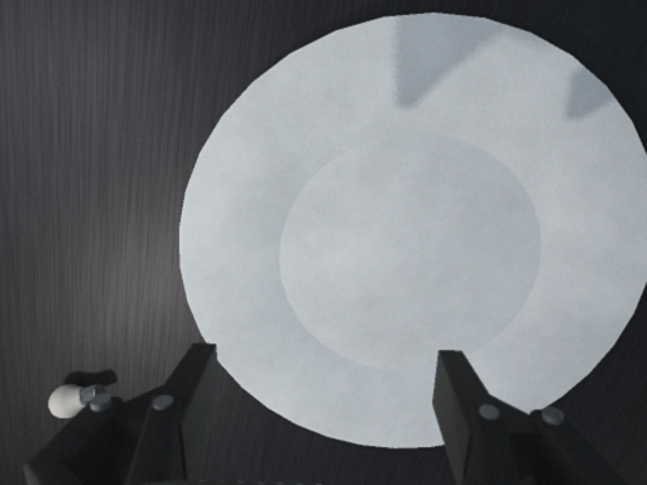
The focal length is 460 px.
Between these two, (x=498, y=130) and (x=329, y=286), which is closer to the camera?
(x=498, y=130)

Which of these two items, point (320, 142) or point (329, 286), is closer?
point (320, 142)

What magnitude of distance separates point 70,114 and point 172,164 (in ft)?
0.19

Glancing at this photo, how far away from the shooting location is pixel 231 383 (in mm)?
313

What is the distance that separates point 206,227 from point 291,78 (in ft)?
0.30

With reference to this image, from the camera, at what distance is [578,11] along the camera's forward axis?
8.71 inches

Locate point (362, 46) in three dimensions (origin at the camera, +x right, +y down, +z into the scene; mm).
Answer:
(18, -93, 217)

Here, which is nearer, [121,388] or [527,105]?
[527,105]

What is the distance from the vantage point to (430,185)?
0.826 ft

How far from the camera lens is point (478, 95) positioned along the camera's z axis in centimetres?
22.7

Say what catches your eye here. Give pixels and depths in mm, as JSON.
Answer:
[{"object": "bulb", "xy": [72, 399], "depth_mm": 301}, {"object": "plate", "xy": [415, 225], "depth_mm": 261}]

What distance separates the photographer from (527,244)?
26.3 cm

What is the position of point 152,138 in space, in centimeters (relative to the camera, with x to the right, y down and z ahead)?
(-9.4, -5.7, 25.1)

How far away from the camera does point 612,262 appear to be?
0.26 metres

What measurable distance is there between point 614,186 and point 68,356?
0.35 m

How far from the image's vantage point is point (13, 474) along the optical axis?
0.35 metres

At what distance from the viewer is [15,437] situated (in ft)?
1.11

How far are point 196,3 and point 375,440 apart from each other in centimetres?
28.1
